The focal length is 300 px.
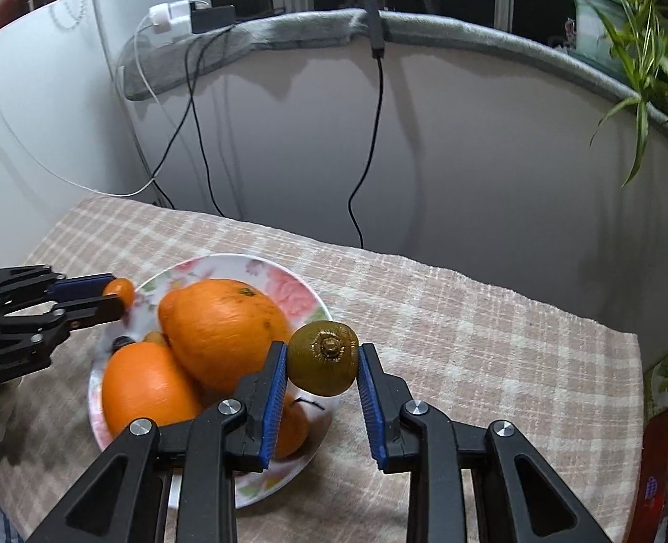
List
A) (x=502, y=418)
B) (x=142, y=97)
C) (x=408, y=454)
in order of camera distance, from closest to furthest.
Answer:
(x=408, y=454), (x=502, y=418), (x=142, y=97)

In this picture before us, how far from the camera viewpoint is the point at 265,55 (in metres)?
0.275

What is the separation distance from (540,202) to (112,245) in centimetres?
51.1

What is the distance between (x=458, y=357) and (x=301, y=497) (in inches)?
5.40

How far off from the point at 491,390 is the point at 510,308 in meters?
0.075

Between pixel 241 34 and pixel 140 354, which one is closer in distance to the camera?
pixel 140 354

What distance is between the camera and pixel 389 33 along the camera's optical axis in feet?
0.693

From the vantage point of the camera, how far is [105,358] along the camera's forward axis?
15.9 centimetres

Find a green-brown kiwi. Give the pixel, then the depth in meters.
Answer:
[323,365], 0.104 meters

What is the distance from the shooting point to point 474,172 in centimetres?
29.7

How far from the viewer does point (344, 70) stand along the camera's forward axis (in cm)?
26.5

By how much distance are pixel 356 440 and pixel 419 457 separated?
108 mm

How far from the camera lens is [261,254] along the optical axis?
0.258 meters

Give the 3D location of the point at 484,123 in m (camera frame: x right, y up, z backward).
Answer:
(0.159, 0.154, -0.250)

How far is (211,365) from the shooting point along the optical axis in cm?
12.3

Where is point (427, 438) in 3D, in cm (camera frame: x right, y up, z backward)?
(2.5, -4.3, -6.5)

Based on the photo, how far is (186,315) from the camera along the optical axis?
0.422 feet

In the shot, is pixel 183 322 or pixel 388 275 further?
pixel 388 275
